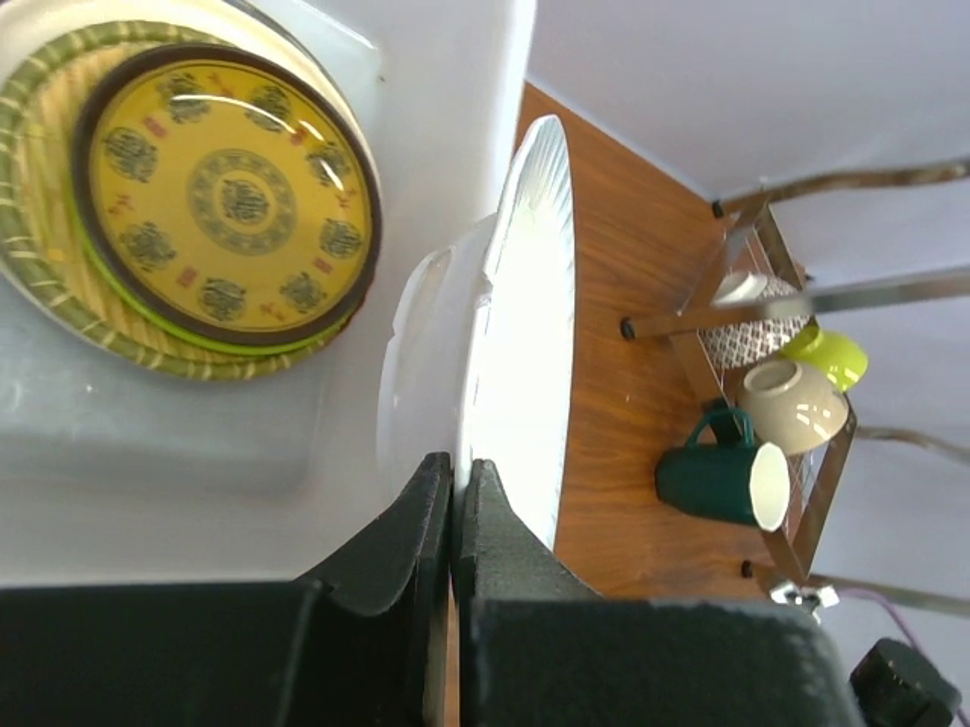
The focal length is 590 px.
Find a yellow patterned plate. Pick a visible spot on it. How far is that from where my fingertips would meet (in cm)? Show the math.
Where the fingertips would meet: at (462, 466), depth ≈ 14.8 cm
Yellow patterned plate: at (228, 188), depth ≈ 29.9 cm
Ahead = object depth - fingertip depth = 29.9 - 14.8 = 15.1 cm
Right of the fingertips ≈ -12.8 cm
Down from the fingertips ≈ -11.6 cm
Straight-line distance = sqrt(ahead^2 + right^2 + down^2) = sqrt(15.1^2 + (-12.8)^2 + (-11.6)^2) = 22.9 cm
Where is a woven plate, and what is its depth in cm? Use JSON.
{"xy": [41, 99], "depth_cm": 24.8}
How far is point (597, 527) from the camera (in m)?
0.56
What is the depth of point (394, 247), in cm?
37.2
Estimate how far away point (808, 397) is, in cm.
60.7
